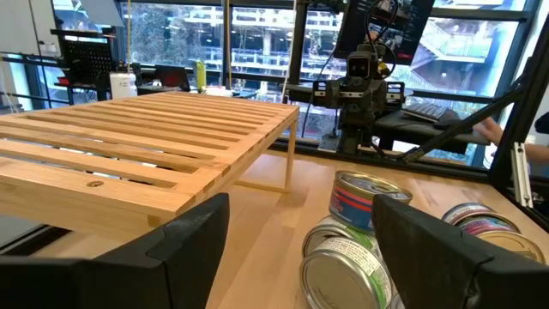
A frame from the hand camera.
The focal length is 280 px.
- How far away from the fingertips is the lid @ (357, 181)?
- Roughly 0.210 metres.
